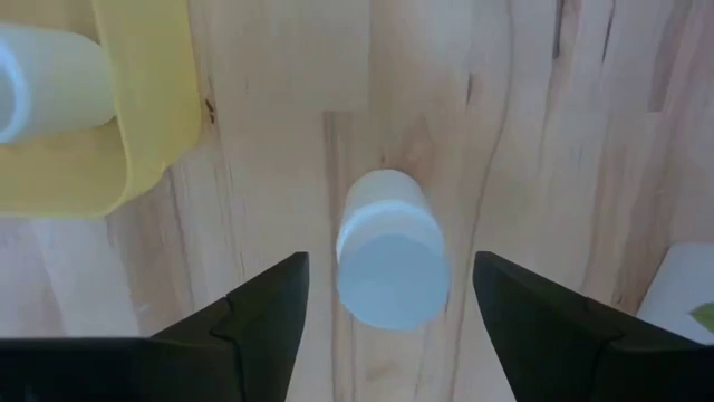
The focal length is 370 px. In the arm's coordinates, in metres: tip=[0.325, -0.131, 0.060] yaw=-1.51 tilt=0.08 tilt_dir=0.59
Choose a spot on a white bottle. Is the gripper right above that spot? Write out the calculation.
White bottle: at (56, 83)
Spot straight below the gripper: (394, 264)
Offset right in the picture ≈ -0.118 m
Offset up in the picture ≈ 0.053 m
Picture right, in the arm's axes = (cos(yaw), sin(yaw)) = (cos(-1.51), sin(-1.51)) = (0.061, -0.998)
Picture up, in the arm's axes = (-sin(yaw), cos(yaw)) = (0.998, 0.061)
Move = offset right × picture right + offset up × picture up = -0.118 × (0.061, -0.998) + 0.053 × (0.998, 0.061) = (0.046, 0.121) m
New position = tip + move = (0.325, -0.131) + (0.046, 0.121) = (0.371, -0.010) m
Distance to move = √(0.046² + 0.121²) = 0.129 m
Lined up (within 0.02 m)? 0.129 ≥ 0.02, so no
